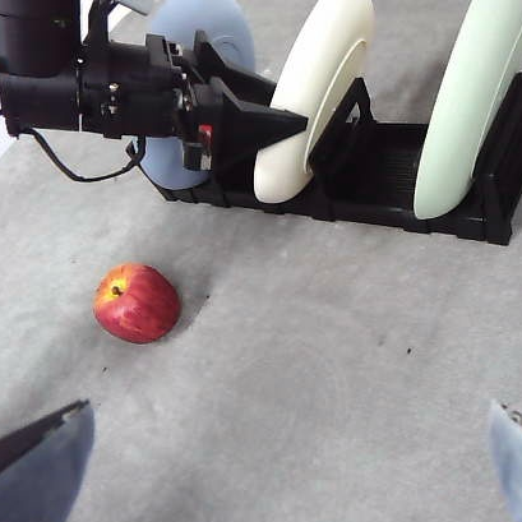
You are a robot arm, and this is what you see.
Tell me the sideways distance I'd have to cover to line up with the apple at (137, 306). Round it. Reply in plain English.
Looks like 0.15 m left.
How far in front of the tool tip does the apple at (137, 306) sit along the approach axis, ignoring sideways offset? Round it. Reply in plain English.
0.35 m from the fingertips.
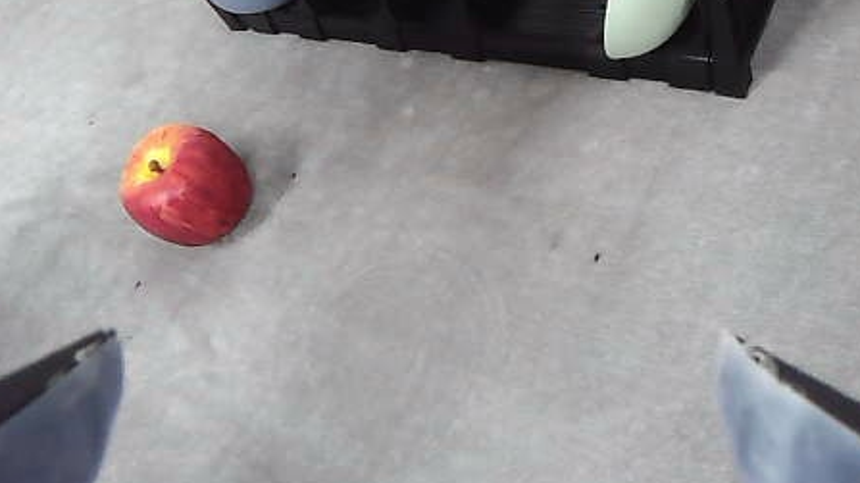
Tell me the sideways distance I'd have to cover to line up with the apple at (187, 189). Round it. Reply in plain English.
Looks like 0.15 m left.
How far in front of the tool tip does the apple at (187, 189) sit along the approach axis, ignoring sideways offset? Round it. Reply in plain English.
0.35 m from the fingertips.
